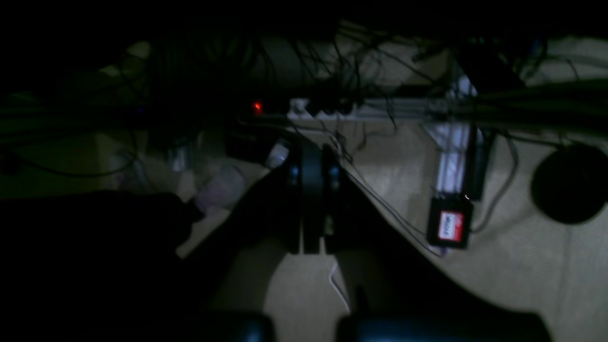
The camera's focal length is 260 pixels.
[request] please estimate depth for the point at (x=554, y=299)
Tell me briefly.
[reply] Roughly 0.416 m.
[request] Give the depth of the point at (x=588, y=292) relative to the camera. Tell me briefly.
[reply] Estimated at 0.402 m.
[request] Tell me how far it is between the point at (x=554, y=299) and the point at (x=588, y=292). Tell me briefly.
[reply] roughly 0.049 m
